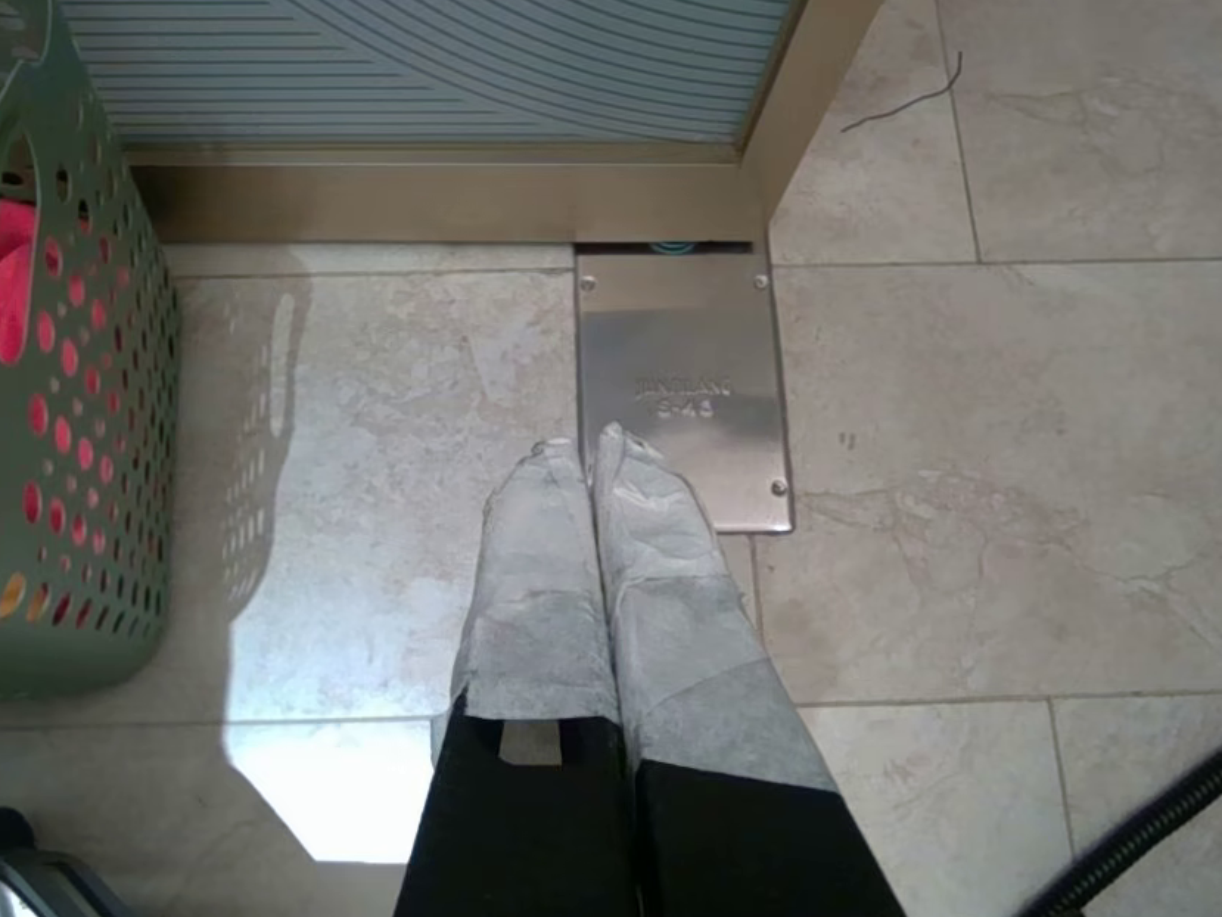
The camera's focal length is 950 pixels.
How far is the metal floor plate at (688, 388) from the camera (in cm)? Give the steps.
Actual size ≈ 15.6 cm
Edge pixels: (577, 390), (783, 387)
Size in pixels = sqrt((783 - 577)^2 + (390 - 387)^2) = 206 px
Depth = focal length * actual size / size in pixels = 950 * 15.6 / 206 = 71.9 cm
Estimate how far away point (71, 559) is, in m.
0.491
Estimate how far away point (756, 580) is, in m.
0.686
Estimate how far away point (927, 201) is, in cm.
75.4
